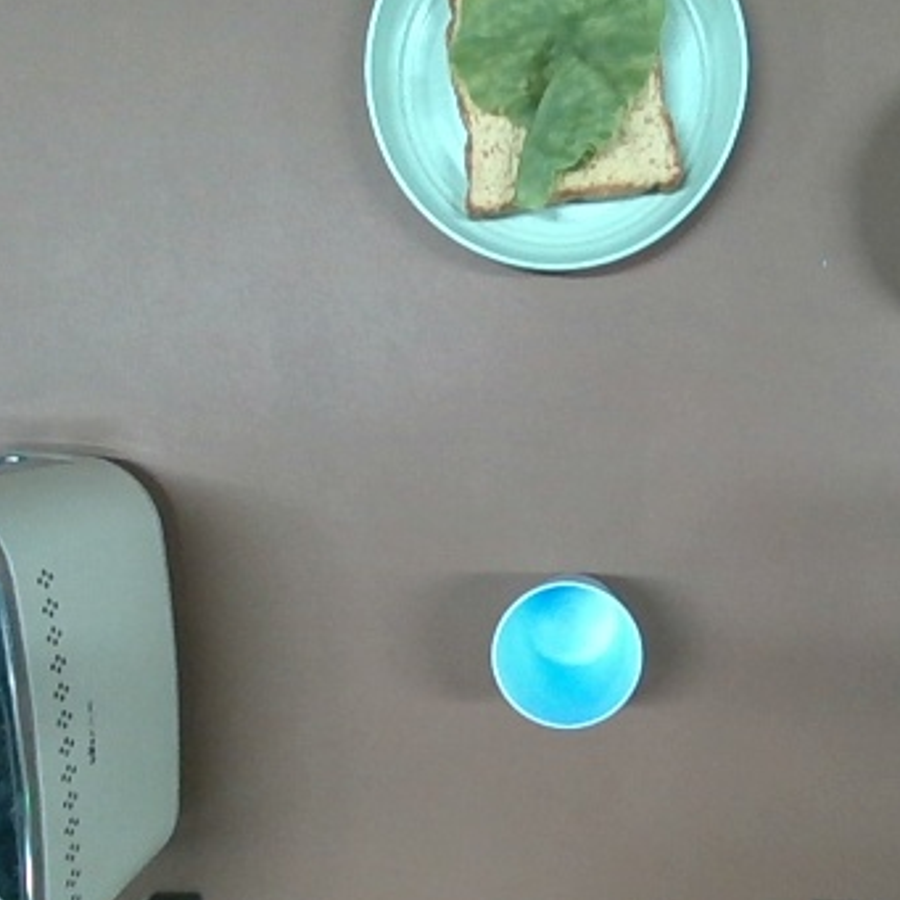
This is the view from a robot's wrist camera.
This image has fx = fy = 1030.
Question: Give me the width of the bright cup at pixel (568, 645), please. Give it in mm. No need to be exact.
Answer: 86 mm

